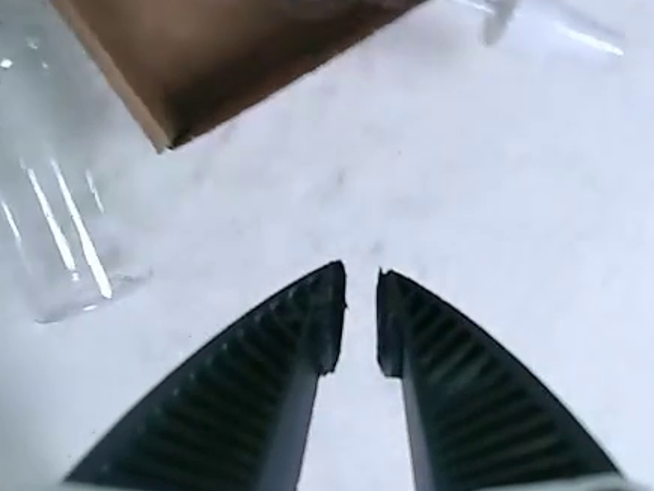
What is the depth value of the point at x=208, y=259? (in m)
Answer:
0.273 meters.
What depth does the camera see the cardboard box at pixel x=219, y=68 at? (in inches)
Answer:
10.3 inches.
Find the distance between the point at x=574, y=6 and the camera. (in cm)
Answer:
26.7 centimeters.
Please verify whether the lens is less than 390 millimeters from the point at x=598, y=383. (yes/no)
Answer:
Yes.
